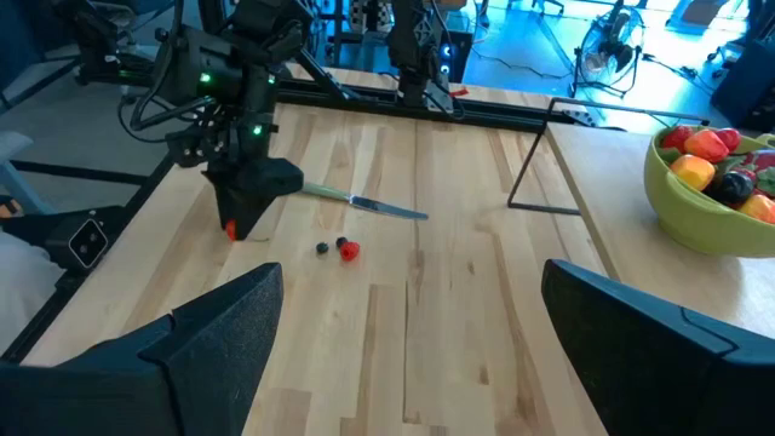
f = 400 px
Question: Should the operator aim the camera further right or left to frame the green bowl at (717, 230) in the middle?
A) left
B) right
Answer: B

Question: If someone wants the gripper to back off from the red berry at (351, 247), which way, right or left, should they move it in the camera's view?
A) right
B) left
Answer: A

